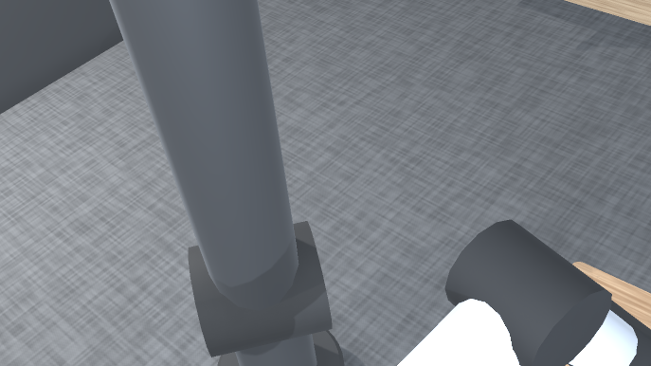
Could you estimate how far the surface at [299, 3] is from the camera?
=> about 1.317 metres
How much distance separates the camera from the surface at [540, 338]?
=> about 0.385 metres
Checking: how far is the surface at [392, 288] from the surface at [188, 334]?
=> about 0.236 metres
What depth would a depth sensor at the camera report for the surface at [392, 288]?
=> about 0.841 metres
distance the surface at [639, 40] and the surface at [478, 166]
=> about 0.377 metres
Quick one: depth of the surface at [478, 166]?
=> about 0.974 metres
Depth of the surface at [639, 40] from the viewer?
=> about 1.141 metres
